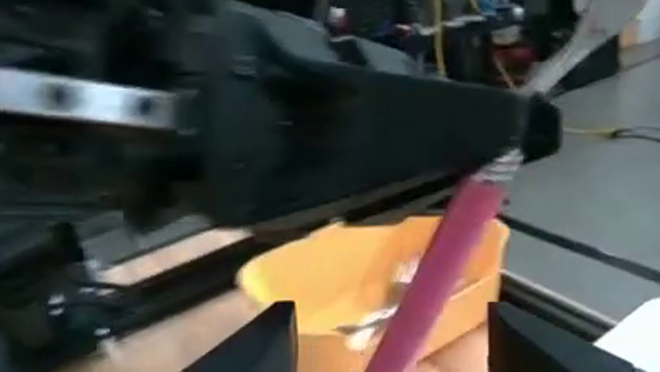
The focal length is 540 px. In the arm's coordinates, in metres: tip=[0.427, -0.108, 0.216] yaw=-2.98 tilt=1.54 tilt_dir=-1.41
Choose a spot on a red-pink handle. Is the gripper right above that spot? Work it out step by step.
Red-pink handle: pixel (475, 204)
Spot straight below the gripper: below the image
Gap right in the image ≈ 0.021 m
Gap up in the image ≈ 0.018 m
Image right, in the arm's axes = (cos(yaw), sin(yaw)) = (cos(-2.98), sin(-2.98)) = (-0.987, -0.161)
Image up, in the arm's axes = (-sin(yaw), cos(yaw)) = (0.161, -0.987)
Move = gap right × image right + gap up × image up = 0.021 × (-0.987, -0.161) + 0.018 × (0.161, -0.987) = (-0.018, -0.021) m
Target = tip + move = (0.427, -0.108) + (-0.018, -0.021) = (0.409, -0.129) m
Distance to move = √((-0.018)² + (-0.021)²) = 0.028 m
Lined up (within 0.02 m)? 0.028 ≥ 0.02, so no
